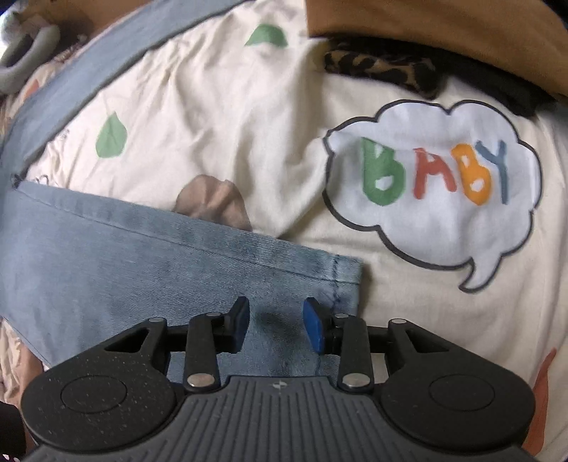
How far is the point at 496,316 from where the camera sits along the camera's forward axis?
122 millimetres

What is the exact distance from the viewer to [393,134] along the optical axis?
0.161 m

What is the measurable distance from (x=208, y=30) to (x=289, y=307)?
1.088 feet

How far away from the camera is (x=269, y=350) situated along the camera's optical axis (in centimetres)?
16.3

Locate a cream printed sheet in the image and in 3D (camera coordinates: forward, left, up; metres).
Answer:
[231,117], at (0.199, 0.040, 0.101)

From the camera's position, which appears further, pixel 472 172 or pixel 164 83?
pixel 164 83

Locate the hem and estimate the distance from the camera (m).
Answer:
(348, 281), 0.153 m

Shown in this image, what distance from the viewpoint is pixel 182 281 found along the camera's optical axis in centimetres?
18.4

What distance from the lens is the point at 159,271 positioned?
0.189 metres

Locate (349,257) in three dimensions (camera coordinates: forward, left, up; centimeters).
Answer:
(15.5, -4.2, -1.1)

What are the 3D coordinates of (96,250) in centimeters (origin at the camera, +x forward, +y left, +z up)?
(21.1, 18.0, -1.0)

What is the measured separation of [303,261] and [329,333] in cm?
7.4

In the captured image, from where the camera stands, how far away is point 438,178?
0.145 meters

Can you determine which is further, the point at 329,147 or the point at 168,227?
the point at 168,227

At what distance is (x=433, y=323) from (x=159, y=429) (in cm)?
15.7

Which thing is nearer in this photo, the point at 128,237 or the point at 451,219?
the point at 451,219

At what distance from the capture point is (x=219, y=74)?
219 mm

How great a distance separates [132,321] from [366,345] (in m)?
0.196

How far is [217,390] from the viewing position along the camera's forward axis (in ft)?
0.174
